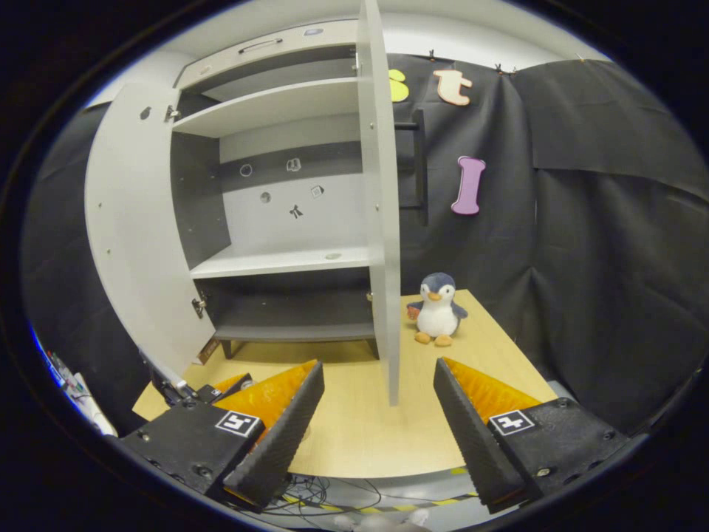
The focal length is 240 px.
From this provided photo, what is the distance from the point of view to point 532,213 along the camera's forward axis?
82.3 cm

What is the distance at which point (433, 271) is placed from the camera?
1.023 meters

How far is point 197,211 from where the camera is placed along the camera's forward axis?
55.1cm

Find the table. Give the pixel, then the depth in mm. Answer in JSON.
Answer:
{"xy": [351, 436], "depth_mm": 427}

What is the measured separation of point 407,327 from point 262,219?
0.669m

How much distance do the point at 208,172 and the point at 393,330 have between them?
72.5 cm

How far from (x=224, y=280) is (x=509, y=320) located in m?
1.360

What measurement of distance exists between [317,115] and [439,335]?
907 millimetres

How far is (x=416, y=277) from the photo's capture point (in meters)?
1.041

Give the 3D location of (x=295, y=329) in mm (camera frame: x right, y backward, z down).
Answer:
(-171, -641, 204)

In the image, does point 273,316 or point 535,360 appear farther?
point 535,360

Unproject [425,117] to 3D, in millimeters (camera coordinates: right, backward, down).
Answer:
(283, -782, -727)

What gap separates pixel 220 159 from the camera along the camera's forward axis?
0.619m

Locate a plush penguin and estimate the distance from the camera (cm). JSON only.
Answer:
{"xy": [438, 309], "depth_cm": 69.4}

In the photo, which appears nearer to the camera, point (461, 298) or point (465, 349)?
point (465, 349)

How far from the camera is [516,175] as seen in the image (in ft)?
2.566

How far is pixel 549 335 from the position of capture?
0.810 metres

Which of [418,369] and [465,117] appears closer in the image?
[418,369]

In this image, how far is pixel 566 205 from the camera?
62.1 cm
